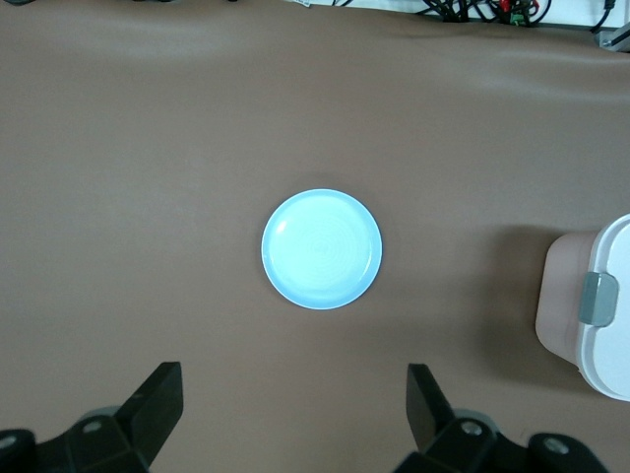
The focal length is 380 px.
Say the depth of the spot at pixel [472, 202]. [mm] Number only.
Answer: 621
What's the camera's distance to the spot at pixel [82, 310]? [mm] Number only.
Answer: 595
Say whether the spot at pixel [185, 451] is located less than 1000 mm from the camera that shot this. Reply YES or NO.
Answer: YES.
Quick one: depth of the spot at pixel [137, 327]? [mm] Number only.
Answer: 598
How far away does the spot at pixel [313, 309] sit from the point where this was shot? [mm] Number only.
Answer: 609
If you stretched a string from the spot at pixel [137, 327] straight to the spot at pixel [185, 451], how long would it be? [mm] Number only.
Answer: 211
